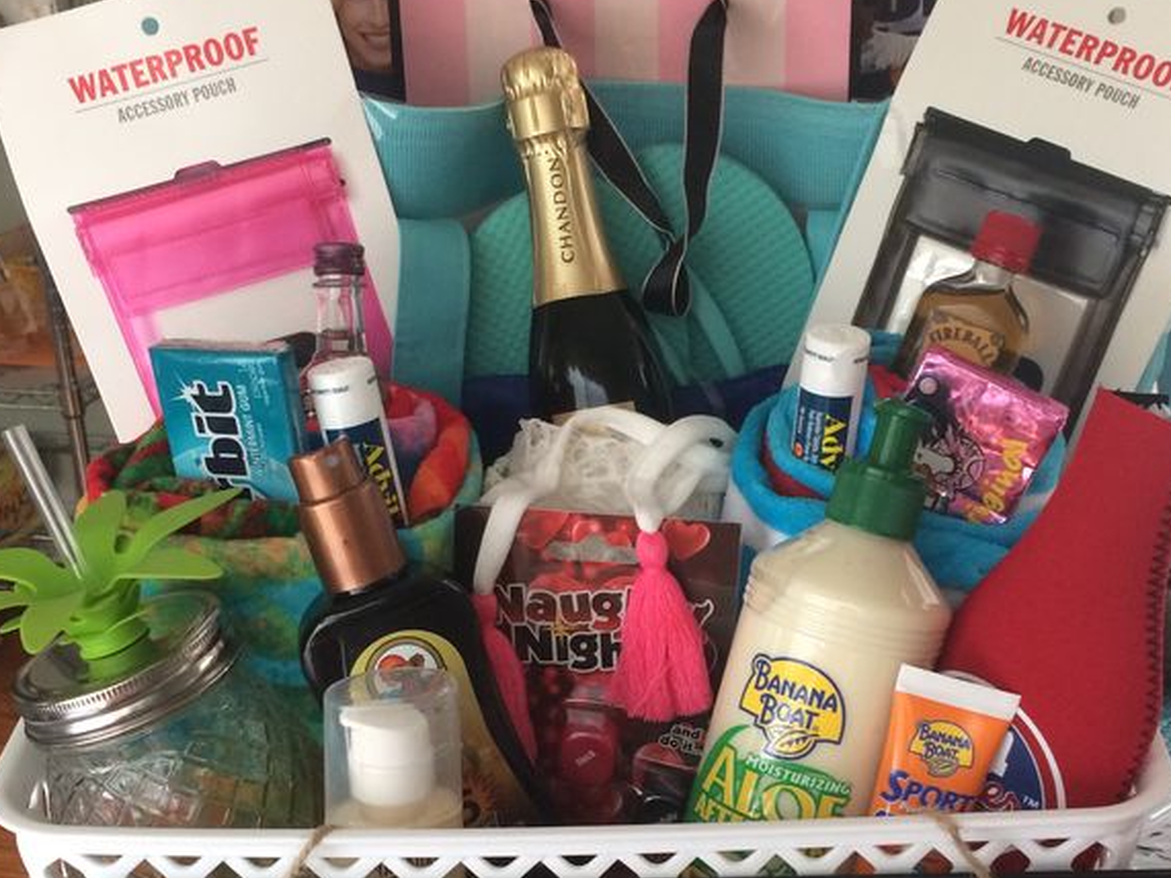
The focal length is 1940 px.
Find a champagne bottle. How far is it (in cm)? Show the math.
Pixel: (575, 257)
Edge pixels: (530, 52), (603, 405)
Size in pixels = sqrt((603 - 530)**2 + (405 - 52)**2) = 360 px
Physical size ~ 16.1 cm
Depth = focal length * physical size / size in pixels = 1940 * 16.1 / 360 = 86.8 cm
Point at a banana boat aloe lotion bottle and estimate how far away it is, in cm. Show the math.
Pixel: (827, 645)
Edge pixels: (757, 817), (917, 411)
Size in pixels = sqrt((917 - 757)**2 + (817 - 411)**2) = 436 px
Physical size ~ 15.8 cm
Depth = focal length * physical size / size in pixels = 1940 * 15.8 / 436 = 70.3 cm
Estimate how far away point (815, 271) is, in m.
0.91
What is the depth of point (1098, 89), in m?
0.84
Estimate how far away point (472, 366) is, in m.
0.92
